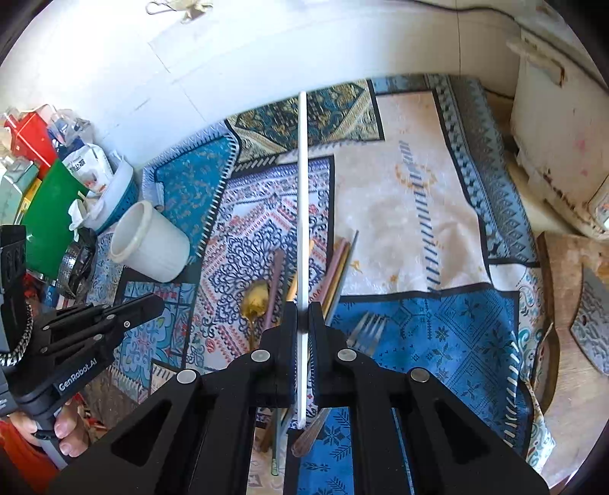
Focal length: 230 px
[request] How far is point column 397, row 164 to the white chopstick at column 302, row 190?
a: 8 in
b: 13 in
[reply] a: 8 in
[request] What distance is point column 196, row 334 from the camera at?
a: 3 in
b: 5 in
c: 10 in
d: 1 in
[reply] c: 10 in
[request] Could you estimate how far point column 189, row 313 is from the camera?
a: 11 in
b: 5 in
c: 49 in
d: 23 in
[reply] a: 11 in
